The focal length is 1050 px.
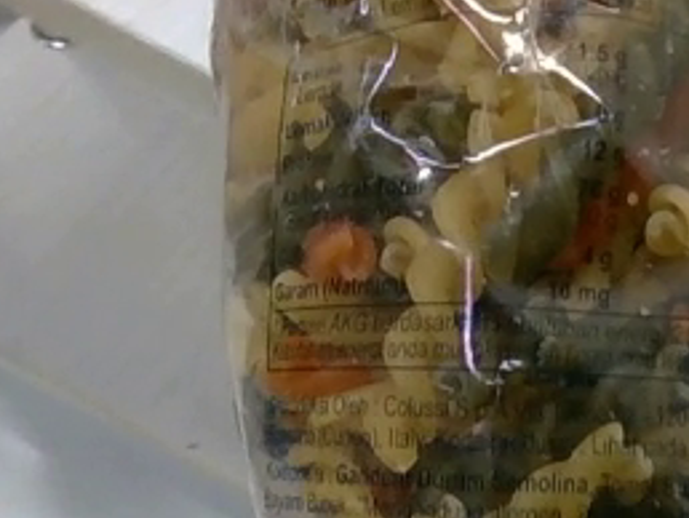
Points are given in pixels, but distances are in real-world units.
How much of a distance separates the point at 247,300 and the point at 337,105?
20mm

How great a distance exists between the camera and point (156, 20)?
10.24 inches

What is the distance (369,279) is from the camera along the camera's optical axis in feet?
0.307

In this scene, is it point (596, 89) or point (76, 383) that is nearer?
point (596, 89)

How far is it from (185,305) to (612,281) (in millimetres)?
472

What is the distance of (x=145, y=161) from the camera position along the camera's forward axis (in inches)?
23.47

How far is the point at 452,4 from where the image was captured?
0.317 feet

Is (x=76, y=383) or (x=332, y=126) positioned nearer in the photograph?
(x=332, y=126)

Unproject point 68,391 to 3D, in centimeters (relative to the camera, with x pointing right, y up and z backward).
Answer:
(-12.7, -6.3, -52.4)

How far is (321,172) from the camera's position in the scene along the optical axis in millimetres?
98

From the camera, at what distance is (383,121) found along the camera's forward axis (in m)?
0.096

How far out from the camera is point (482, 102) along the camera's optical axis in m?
0.093

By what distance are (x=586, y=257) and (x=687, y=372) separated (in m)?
0.013

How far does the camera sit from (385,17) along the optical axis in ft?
0.325

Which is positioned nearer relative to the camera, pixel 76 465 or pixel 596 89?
pixel 596 89

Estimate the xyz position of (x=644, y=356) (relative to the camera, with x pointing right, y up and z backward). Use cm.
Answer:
(2.6, -0.8, -8.7)

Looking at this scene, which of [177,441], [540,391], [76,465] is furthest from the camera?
[76,465]

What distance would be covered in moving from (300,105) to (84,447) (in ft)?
1.672

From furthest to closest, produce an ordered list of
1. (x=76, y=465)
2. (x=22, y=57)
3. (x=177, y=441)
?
1. (x=22, y=57)
2. (x=76, y=465)
3. (x=177, y=441)

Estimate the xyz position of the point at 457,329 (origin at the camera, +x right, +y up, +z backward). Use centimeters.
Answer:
(1.0, -0.6, -8.9)

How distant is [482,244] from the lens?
90 mm

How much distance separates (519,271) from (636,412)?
16mm
